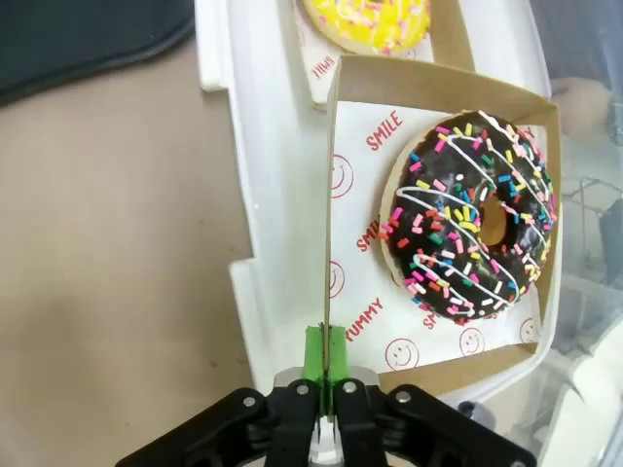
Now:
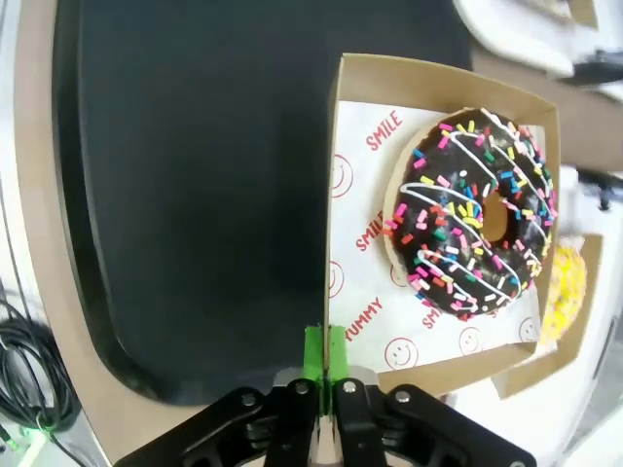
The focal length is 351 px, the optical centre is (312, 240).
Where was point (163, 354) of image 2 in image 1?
out of view
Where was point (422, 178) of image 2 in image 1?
moved
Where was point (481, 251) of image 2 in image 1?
moved
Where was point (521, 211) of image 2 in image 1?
moved
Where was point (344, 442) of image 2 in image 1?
on the gripper
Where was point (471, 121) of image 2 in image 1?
moved
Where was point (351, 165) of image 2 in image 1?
moved
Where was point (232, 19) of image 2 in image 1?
out of view
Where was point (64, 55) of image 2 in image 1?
out of view
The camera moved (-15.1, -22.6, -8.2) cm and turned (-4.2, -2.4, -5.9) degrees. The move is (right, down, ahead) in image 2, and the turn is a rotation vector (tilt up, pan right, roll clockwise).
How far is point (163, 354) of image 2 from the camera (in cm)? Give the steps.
In image 1: out of view, so can't triangulate
Depth by eye ~ 21.5 cm
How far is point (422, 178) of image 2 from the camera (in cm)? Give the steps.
In image 1: it moved, so can't triangulate
Depth by eye ~ 11.6 cm
